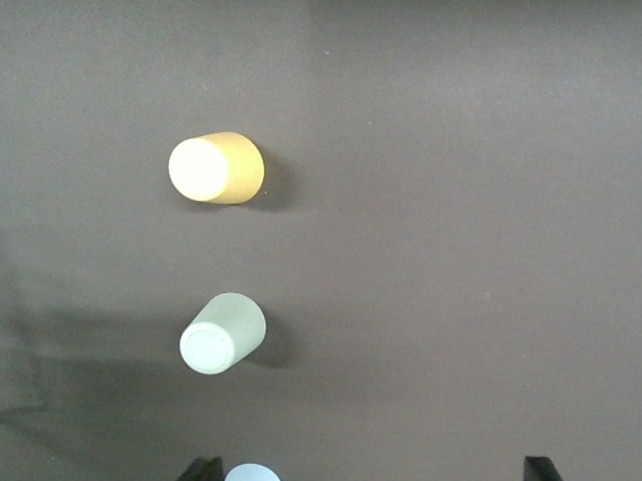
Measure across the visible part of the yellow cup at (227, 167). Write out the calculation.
Real size ≈ 9.8 cm
Opposite edges: (168, 167), (263, 167)
Size in the image = 263 - 168 = 95 px
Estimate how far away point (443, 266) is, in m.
0.57
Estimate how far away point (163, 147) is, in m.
0.54
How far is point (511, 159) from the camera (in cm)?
53.8
